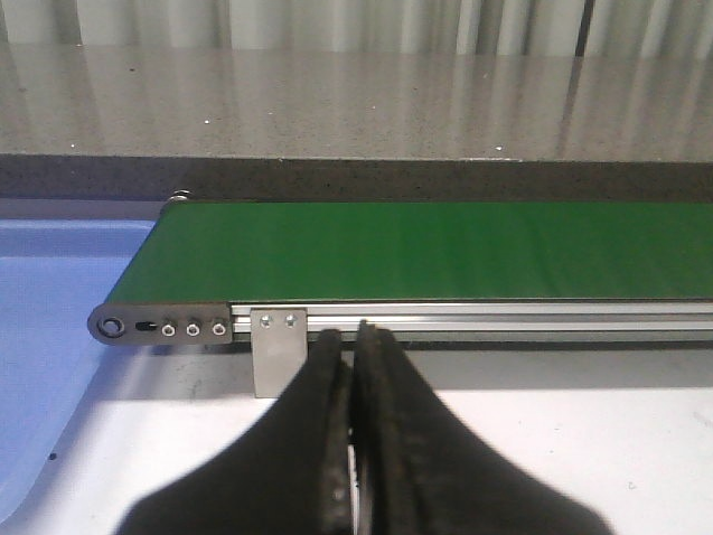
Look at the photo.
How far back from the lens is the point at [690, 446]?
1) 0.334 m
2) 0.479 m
1
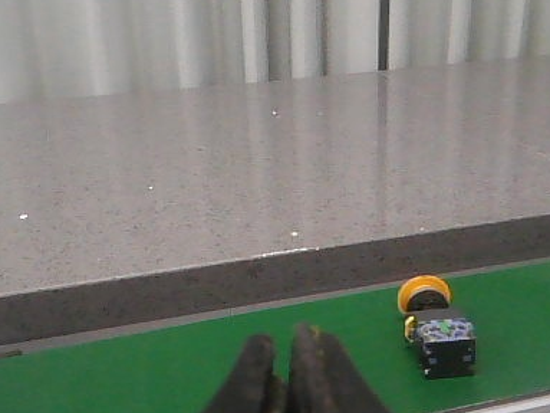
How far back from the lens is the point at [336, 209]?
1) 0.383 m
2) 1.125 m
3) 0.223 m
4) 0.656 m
4
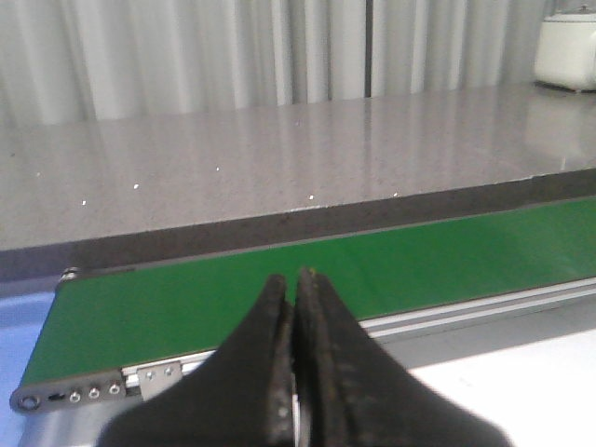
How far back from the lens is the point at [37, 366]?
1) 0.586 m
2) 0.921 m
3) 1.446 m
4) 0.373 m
4
